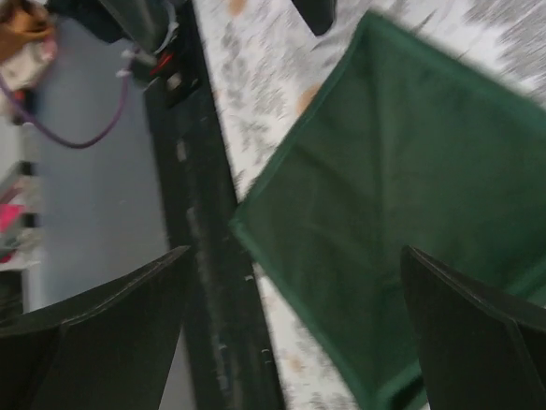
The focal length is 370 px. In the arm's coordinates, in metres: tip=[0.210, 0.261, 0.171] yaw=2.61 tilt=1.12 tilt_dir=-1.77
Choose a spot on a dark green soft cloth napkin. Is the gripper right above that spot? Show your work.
Dark green soft cloth napkin: at (412, 152)
Where the gripper would land: (411, 258)
Offset right in the image ≈ 0.006 m
Offset up in the image ≈ 0.080 m
Image right, in the arm's axes = (cos(yaw), sin(yaw)) = (cos(2.61), sin(2.61)) = (-0.862, 0.507)
Image up, in the arm's axes = (-sin(yaw), cos(yaw)) = (-0.507, -0.862)
Move = offset right × image right + offset up × image up = 0.006 × (-0.862, 0.507) + 0.080 × (-0.507, -0.862) = (-0.046, -0.066) m
New position = tip + move = (0.210, 0.261) + (-0.046, -0.066) = (0.164, 0.195) m
Length of the move = √((-0.046)² + (-0.066)²) = 0.080 m
Lined up (within 0.02 m)? 0.080 ≥ 0.02, so no
